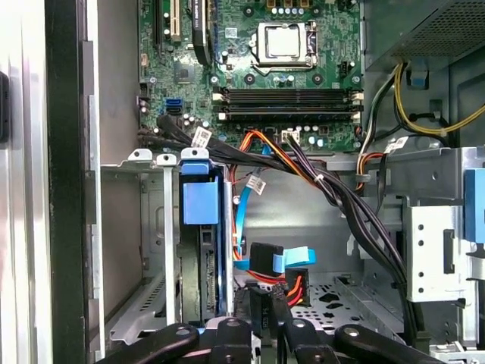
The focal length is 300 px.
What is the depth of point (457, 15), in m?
0.232
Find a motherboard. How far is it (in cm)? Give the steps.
Pixel: (233, 66)
Endpoints: (139, 76), (361, 76)
Size in pixels = 361 - 139 = 222 px
True size: about 24.5 cm
Distance from the camera = focal length * true size / size in pixels = 300 * 24.5 / 222 = 33.1 cm
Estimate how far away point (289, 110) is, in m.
0.323
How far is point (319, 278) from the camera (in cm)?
35.1
